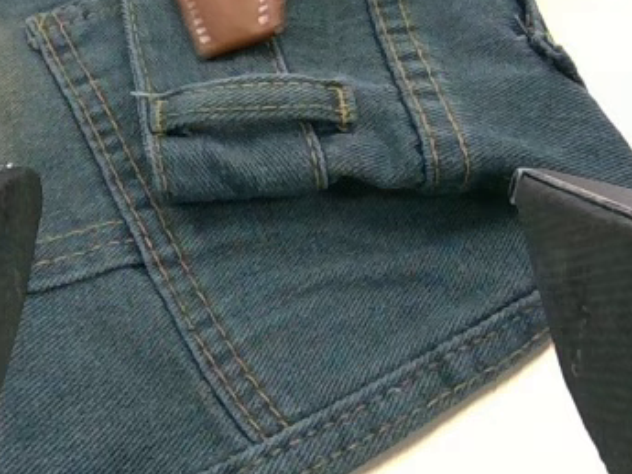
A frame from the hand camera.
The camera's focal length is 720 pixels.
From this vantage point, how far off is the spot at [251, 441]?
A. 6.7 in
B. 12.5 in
A. 6.7 in
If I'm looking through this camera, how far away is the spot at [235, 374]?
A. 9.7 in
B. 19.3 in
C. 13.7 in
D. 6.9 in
D. 6.9 in
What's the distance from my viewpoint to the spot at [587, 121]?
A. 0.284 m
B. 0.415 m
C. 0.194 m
C. 0.194 m
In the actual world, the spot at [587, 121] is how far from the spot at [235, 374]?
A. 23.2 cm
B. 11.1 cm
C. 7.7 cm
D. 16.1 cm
B. 11.1 cm
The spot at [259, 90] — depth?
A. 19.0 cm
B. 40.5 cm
A. 19.0 cm
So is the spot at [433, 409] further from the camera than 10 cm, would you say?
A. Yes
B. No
A. Yes
